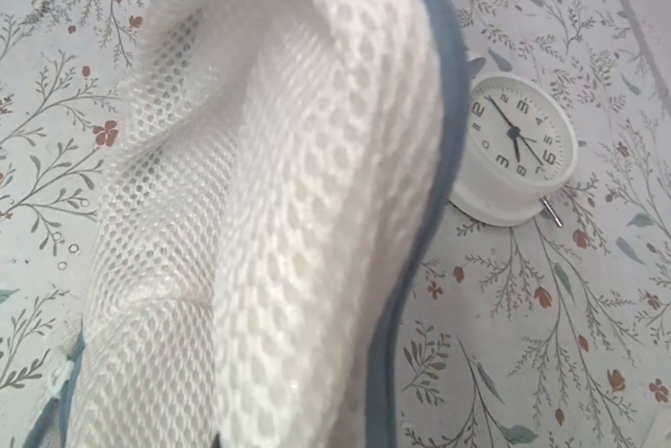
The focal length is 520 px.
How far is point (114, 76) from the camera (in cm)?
39.2
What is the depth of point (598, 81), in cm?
55.9
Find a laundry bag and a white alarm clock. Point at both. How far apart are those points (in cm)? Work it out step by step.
Laundry bag: at (224, 380), depth ≈ 8.6 cm
White alarm clock: at (522, 135), depth ≈ 42.5 cm
Gap in the image plane ≈ 22.3 cm
Depth gap = 42.5 - 8.6 = 33.9 cm
Straight-line distance = √(gap in the image plane² + depth gap²) = √(22.3² + 33.9²) = 40.6 cm
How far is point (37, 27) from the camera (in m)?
0.393
